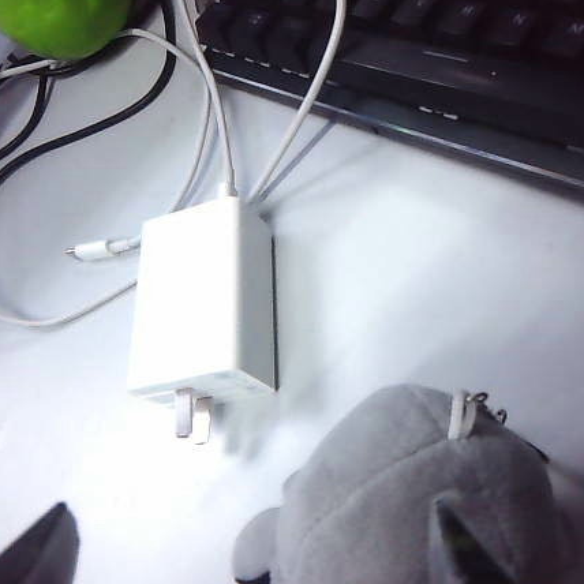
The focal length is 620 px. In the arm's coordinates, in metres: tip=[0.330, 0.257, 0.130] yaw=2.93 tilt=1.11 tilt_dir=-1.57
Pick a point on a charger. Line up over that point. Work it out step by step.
Charger: pixel (202, 328)
Spot straight below the gripper: (327, 532)
Offset right in the picture ~ -0.061 m
Offset up in the picture ~ 0.069 m
Picture right, in the arm's axes = (cos(yaw), sin(yaw)) = (cos(2.93), sin(2.93)) = (-0.978, 0.210)
Picture up, in the arm's axes = (-sin(yaw), cos(yaw)) = (-0.210, -0.978)
Move = offset right * picture right + offset up * picture up = -0.061 * (-0.978, 0.210) + 0.069 * (-0.210, -0.978) = (0.045, -0.080) m
Target = tip + move = (0.330, 0.257) + (0.045, -0.080) = (0.375, 0.177) m
Distance to move = sqrt(0.045**2 + (-0.080)**2) = 0.092 m
Lined up to begin with (within 0.02 m)? 0.092 >= 0.02, so no
